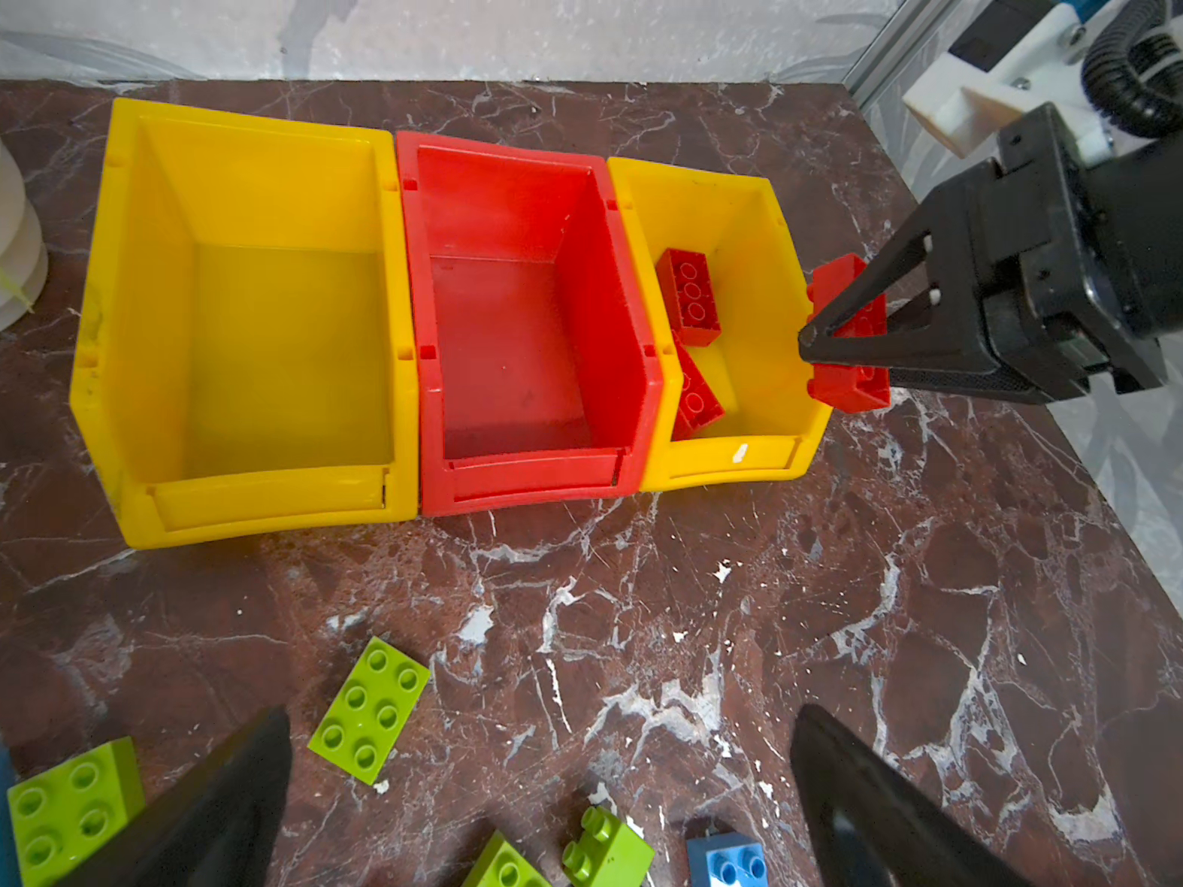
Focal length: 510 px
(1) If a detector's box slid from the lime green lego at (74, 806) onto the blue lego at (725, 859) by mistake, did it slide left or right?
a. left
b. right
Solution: b. right
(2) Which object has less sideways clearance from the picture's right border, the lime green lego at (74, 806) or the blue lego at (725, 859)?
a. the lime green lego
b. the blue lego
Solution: b. the blue lego
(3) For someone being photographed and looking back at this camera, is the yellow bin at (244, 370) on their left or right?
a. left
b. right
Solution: b. right
